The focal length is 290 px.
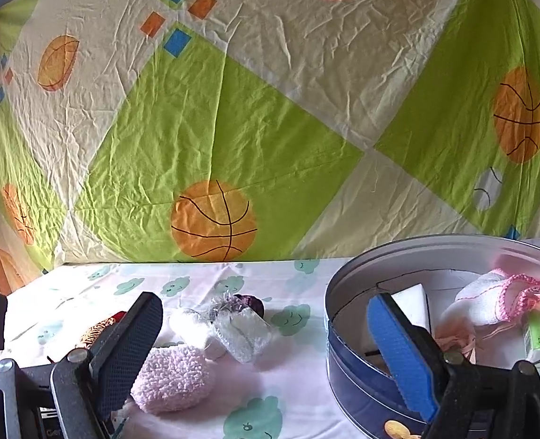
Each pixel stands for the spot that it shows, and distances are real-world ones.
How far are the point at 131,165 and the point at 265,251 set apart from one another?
27.0 cm

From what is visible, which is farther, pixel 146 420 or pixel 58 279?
pixel 58 279

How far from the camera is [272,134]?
0.394 metres

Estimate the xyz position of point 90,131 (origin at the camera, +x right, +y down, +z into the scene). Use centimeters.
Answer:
(-32.7, -16.0, 43.8)

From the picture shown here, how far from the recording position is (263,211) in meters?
0.442

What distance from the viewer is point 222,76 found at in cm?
37.8

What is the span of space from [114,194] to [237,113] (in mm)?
267

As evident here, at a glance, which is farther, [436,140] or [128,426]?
[436,140]

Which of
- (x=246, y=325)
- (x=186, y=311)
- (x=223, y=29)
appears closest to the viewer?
(x=246, y=325)

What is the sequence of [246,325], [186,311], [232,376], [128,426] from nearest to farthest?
[128,426] < [232,376] < [246,325] < [186,311]

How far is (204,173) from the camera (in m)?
0.427

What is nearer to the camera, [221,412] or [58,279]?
[221,412]

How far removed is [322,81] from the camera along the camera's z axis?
1.189 ft

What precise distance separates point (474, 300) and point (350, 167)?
0.255 m

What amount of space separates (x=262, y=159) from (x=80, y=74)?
394 mm

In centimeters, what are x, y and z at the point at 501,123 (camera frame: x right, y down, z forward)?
(37.3, -15.1, 33.7)

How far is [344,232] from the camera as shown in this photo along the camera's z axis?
45.0cm

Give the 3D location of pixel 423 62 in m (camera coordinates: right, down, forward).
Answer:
(0.220, -0.223, 0.327)

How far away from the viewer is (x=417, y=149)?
1.271 ft

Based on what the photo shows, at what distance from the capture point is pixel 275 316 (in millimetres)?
330

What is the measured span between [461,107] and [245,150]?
346 millimetres

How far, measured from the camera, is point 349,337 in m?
0.252

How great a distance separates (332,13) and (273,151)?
22.6cm
